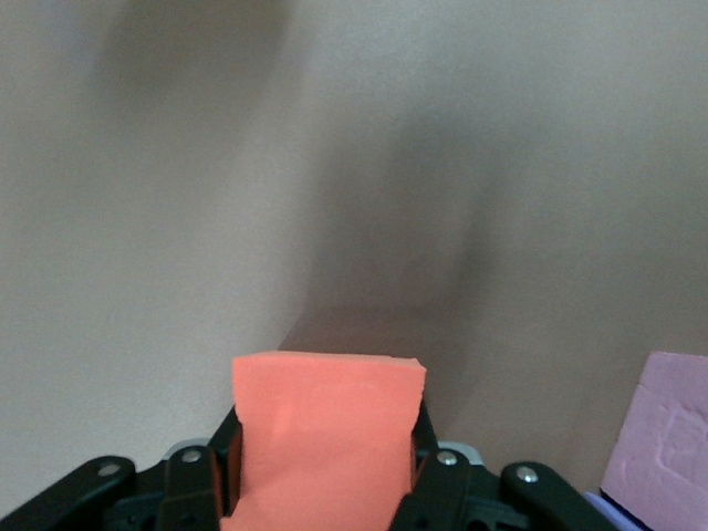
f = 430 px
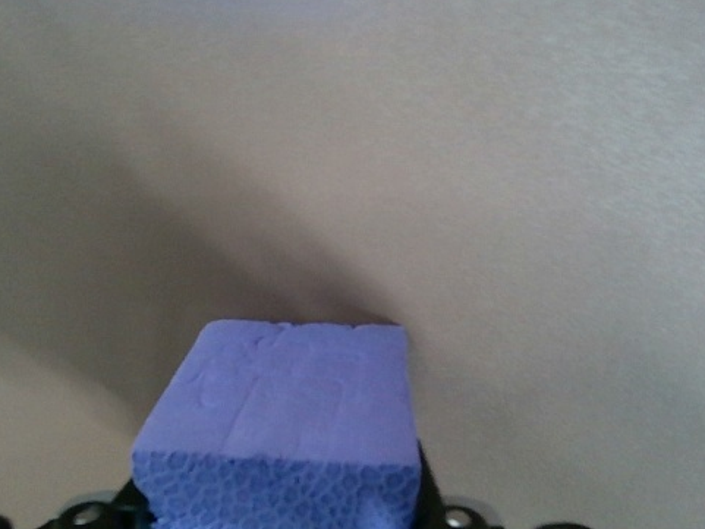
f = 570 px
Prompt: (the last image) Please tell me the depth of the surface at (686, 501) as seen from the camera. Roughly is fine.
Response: 0.18 meters

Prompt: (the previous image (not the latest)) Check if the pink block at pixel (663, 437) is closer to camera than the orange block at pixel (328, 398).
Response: nope

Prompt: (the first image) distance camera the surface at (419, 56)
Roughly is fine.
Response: 0.21 meters

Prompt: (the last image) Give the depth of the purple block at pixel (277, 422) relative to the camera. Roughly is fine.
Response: 0.12 meters

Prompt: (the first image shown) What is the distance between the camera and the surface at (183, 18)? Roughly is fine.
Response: 0.21 meters

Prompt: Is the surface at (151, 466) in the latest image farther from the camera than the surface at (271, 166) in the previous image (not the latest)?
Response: nope

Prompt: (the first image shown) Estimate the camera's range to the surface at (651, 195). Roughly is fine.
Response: 0.19 meters

